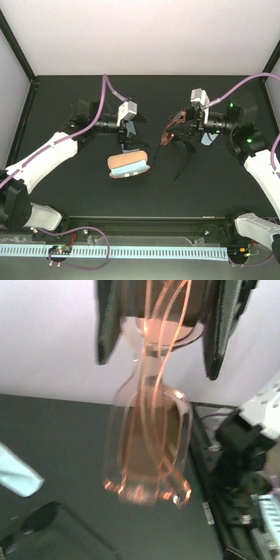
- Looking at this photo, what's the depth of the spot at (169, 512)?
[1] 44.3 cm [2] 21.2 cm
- [1] 44.3 cm
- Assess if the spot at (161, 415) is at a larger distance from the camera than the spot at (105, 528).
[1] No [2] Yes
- [1] No
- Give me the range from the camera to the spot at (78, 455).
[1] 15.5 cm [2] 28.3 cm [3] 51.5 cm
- [3] 51.5 cm
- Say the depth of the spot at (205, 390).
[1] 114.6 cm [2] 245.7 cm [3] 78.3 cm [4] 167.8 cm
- [3] 78.3 cm
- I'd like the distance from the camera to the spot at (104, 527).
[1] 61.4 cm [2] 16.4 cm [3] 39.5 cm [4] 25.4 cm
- [3] 39.5 cm
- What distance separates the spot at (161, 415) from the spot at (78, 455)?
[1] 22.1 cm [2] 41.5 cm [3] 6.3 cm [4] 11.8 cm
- [2] 41.5 cm
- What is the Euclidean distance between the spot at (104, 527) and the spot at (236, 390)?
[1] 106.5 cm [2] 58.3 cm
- [2] 58.3 cm
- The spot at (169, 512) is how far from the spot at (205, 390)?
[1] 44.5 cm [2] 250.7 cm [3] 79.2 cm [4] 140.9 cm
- [1] 44.5 cm
